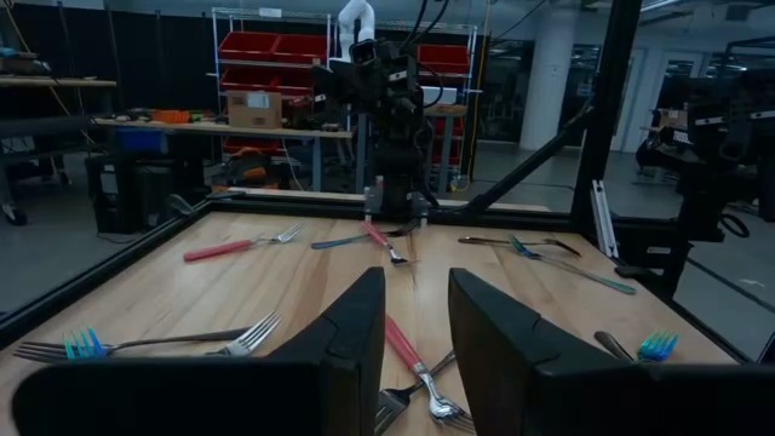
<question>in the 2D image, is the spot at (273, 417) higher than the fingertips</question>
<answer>no</answer>
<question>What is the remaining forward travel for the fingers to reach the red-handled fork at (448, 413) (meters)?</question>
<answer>about 0.147 m</answer>
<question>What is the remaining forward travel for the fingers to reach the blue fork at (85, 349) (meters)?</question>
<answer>about 0.201 m</answer>
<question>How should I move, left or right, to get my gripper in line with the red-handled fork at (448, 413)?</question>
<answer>right</answer>
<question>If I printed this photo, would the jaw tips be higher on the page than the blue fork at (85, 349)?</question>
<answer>yes</answer>
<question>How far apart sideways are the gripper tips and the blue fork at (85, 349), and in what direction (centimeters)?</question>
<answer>left by 29.5 cm</answer>
